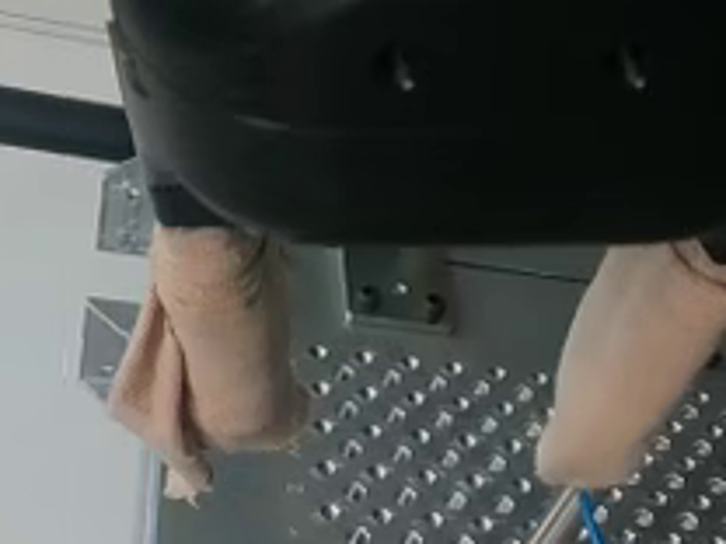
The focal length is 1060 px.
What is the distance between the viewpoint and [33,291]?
0.46 meters

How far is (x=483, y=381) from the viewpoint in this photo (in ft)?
1.50

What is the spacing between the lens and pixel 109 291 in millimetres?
472

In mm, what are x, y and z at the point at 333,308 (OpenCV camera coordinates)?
(-13, 16, 465)

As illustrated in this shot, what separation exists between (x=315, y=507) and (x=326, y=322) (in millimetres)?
96

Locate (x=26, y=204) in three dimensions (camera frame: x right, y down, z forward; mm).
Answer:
(-159, -32, 508)

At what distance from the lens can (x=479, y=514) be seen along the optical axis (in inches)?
15.89

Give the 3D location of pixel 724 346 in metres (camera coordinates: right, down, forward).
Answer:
(0.176, 0.037, 0.515)

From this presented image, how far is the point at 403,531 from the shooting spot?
38.8cm

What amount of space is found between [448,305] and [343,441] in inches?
3.94

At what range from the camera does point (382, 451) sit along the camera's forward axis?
413 mm

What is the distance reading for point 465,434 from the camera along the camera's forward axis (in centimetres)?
43.2

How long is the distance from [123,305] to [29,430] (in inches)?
3.03

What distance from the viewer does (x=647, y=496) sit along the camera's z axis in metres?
0.43

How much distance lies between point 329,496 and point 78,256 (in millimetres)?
178

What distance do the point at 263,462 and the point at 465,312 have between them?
0.14m

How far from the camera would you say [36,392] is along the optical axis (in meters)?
0.40
